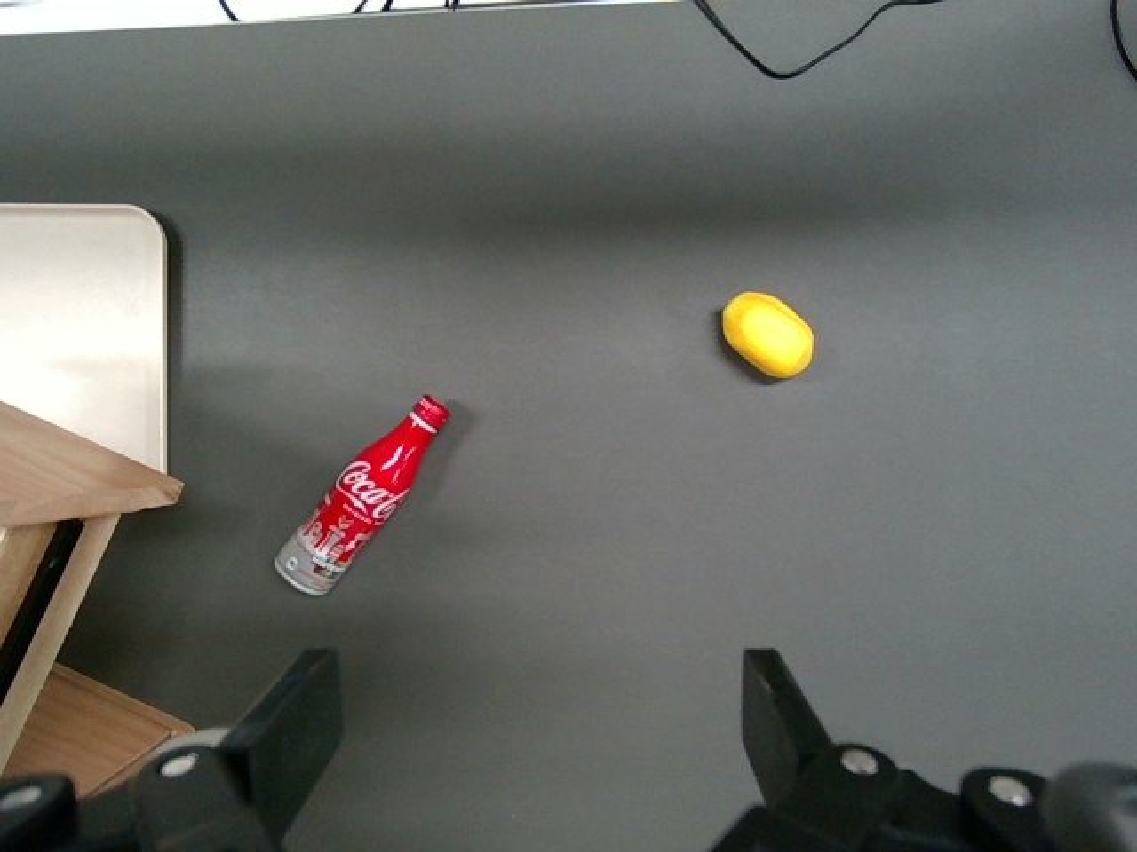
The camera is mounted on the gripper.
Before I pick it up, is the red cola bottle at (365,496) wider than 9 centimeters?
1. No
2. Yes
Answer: 1
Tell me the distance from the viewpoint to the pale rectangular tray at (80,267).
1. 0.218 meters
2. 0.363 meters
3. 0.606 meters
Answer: 3
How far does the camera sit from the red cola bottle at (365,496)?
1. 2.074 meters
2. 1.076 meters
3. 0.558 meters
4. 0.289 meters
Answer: 3
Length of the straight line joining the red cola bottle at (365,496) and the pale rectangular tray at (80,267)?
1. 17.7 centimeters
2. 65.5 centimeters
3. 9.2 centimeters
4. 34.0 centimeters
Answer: 4
